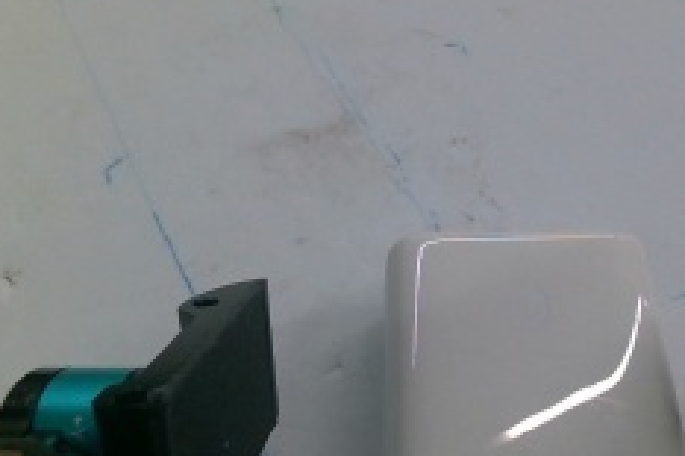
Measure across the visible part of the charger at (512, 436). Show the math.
Physical size ≈ 4.5 cm
Endpoints: (386, 436), (680, 436)
Apparent size = 680 - 386 = 294 px
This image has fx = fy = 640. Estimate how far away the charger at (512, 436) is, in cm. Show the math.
Distance from the camera = focal length × physical size / apparent size = 640 × 4.5 / 294 = 9.8 cm
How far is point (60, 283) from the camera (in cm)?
13.5
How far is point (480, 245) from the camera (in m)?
0.111
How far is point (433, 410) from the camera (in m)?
0.098
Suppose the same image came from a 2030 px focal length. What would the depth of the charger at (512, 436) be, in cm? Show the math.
Distance from the camera = focal length × physical size / apparent size = 2030 × 4.5 / 294 = 31.1 cm
